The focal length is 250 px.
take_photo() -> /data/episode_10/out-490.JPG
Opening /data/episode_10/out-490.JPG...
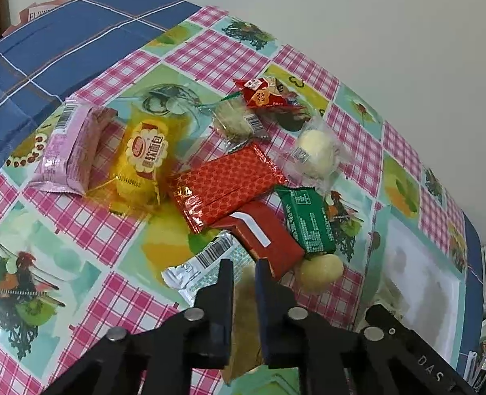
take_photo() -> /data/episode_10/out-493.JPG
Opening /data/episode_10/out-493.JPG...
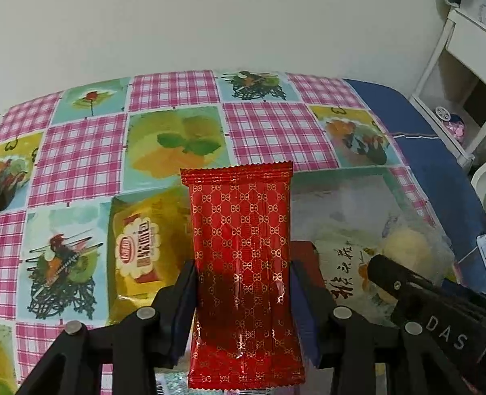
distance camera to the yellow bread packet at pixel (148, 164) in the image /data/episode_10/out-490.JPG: 19 cm.
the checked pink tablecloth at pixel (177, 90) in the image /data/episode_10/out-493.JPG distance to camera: 31 cm.
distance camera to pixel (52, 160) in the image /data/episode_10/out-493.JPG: 23 cm.
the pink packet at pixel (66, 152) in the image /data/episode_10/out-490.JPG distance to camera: 17 cm.
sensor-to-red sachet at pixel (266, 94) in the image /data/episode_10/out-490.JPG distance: 27 cm.
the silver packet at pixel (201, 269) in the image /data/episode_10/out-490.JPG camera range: 18 cm.
